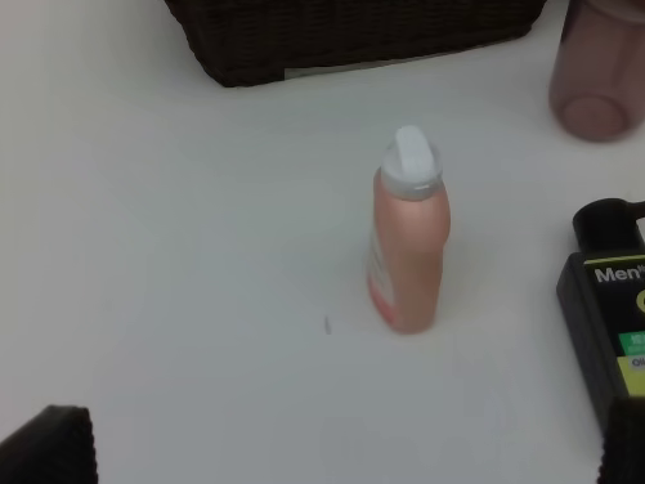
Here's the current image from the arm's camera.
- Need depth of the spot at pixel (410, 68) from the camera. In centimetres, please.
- 54.3 cm
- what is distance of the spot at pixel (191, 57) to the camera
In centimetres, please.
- 55.5 cm
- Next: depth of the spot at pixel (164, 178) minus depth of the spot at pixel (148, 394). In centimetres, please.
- 8.6 cm
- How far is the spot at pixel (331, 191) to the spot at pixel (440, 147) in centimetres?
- 7.8 cm
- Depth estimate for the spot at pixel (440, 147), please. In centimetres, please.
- 49.9 cm
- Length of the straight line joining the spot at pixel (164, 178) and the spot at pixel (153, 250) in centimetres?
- 5.5 cm
